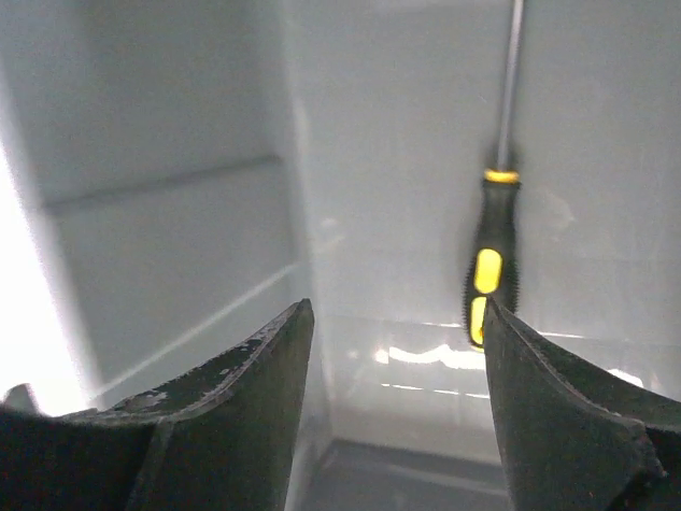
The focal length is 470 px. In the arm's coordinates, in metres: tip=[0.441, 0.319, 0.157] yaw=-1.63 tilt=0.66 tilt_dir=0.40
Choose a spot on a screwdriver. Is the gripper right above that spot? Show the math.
Screwdriver: pixel (490, 267)
Where the gripper would land: (473, 219)
Gap right in the picture ≈ 0.014 m
Gap up in the picture ≈ -0.020 m
Picture right, in the arm's axes = (cos(yaw), sin(yaw)) = (cos(-1.63), sin(-1.63)) = (-0.059, -0.998)
Picture up, in the arm's axes = (-sin(yaw), cos(yaw)) = (0.998, -0.059)
Move = gap right × picture right + gap up × picture up = 0.014 × (-0.059, -0.998) + (-0.020) × (0.998, -0.059) = (-0.021, -0.013) m
Target = tip + move = (0.441, 0.319) + (-0.021, -0.013) = (0.420, 0.306) m
Distance to move = √((-0.021)² + (-0.013)²) = 0.025 m
Lined up (within 0.02 m)? 0.025 ≥ 0.02, so no
